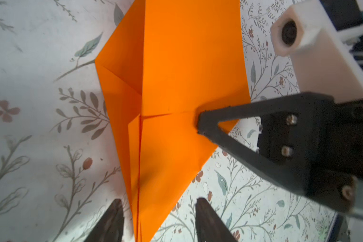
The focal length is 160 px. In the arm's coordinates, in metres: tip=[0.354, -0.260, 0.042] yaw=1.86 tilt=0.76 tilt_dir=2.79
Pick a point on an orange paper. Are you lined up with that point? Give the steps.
Orange paper: pixel (181, 60)
Spot straight below the gripper: (144, 196)
Offset right in the picture ≈ 0.021 m
Offset up in the picture ≈ 0.091 m
Picture right, in the arm's axes = (cos(yaw), sin(yaw)) = (cos(1.86), sin(1.86)) = (-0.285, 0.958)
Picture up, in the arm's axes = (-sin(yaw), cos(yaw)) = (-0.958, -0.285)
Move = offset right × picture right + offset up × picture up = 0.021 × (-0.285, 0.958) + 0.091 × (-0.958, -0.285) = (-0.093, -0.006) m
Target = tip + move = (0.354, -0.260) + (-0.093, -0.006) = (0.261, -0.266) m
Distance to move = √((-0.093)² + (-0.006)²) = 0.093 m
Lined up (within 0.02 m)? 0.093 ≥ 0.02, so no
